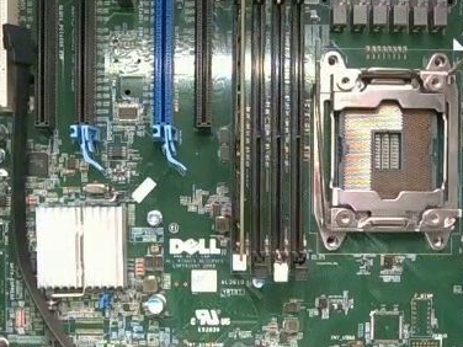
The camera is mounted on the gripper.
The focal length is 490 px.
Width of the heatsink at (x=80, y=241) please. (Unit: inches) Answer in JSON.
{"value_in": 1.8}
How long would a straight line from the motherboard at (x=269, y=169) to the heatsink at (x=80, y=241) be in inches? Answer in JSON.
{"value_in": 4.1}
